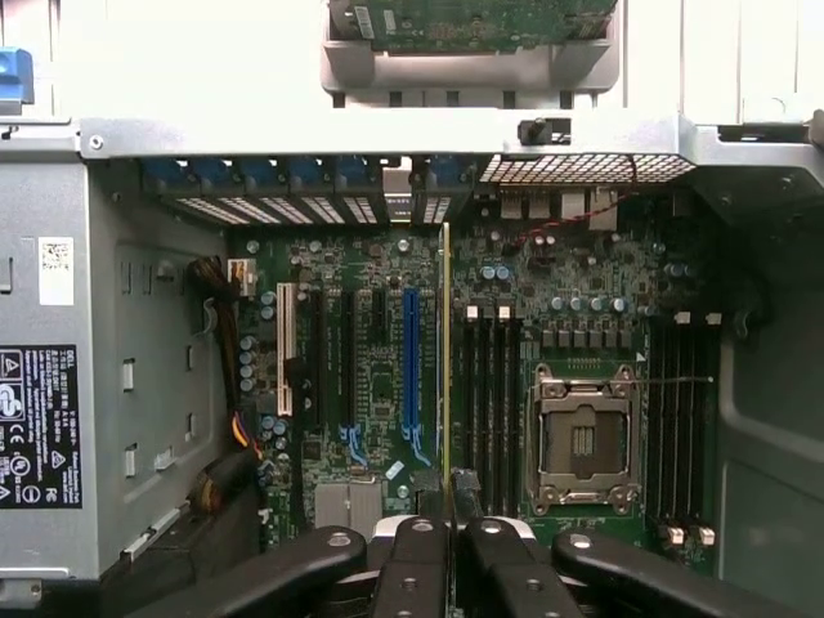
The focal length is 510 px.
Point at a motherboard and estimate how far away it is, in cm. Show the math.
Location: (510, 346)
Endpoints: (239, 370), (714, 384)
Apparent size = √((714 − 239)² + (384 − 370)²) = 475 px
Physical size ≈ 31.7 cm
Distance = focal length × physical size / apparent size = 510 × 31.7 / 475 = 34.0 cm
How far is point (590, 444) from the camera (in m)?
0.34
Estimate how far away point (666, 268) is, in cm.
33.6
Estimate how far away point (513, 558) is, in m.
0.09
